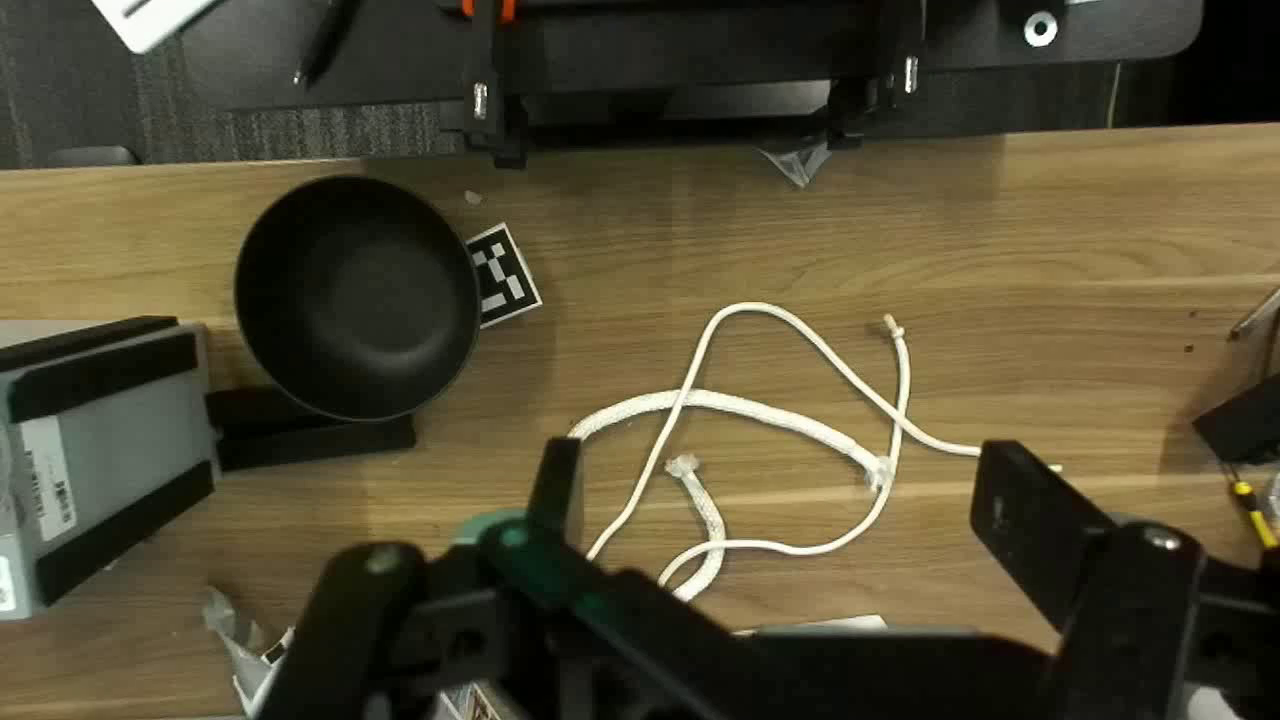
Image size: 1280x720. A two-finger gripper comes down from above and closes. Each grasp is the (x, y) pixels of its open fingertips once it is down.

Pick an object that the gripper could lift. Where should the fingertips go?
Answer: [[321, 167], [359, 258]]

